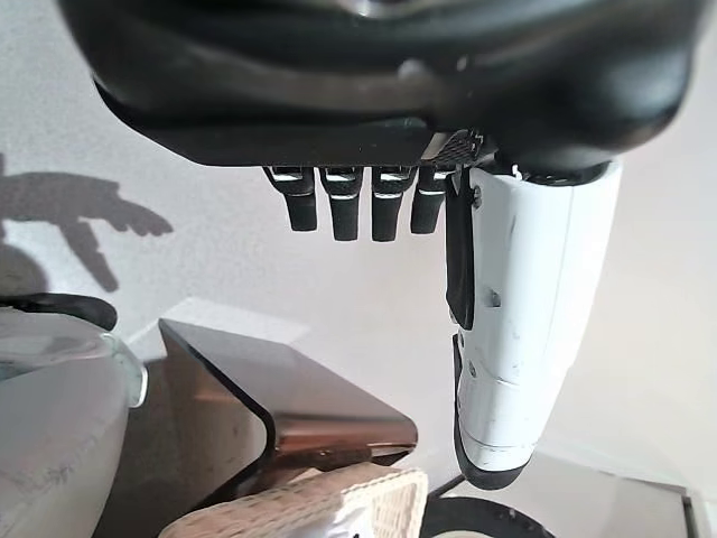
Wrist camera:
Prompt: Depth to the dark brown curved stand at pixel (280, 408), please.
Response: About 34.7 cm.

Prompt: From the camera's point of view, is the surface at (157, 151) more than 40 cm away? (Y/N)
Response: Y

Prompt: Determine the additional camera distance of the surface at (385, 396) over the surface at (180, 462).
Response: Depth difference is 35.5 cm.

